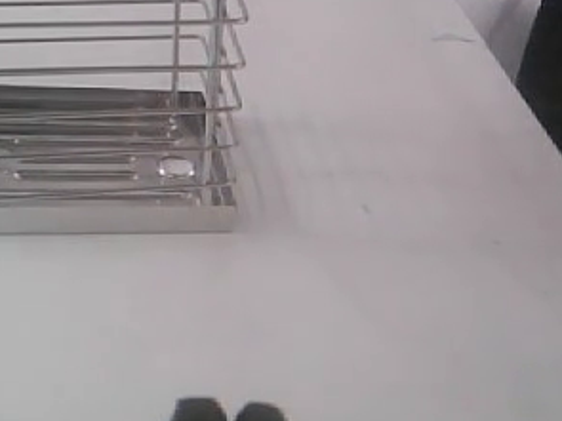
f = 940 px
- true distance the point at 505,103 to the point at 454,412: 9.3 inches.
- the point at 461,180 depth: 18.1 inches.
- distance the point at 82,298 to the point at 460,406: 5.8 inches.
- viewer distance to the point at 454,412: 13.4 inches.
- the point at 82,298 camera distance: 14.2 inches.
- closer one (the point at 460,406, the point at 505,103): The point at 460,406.
- the point at 206,119 range from camera: 16.2 inches.
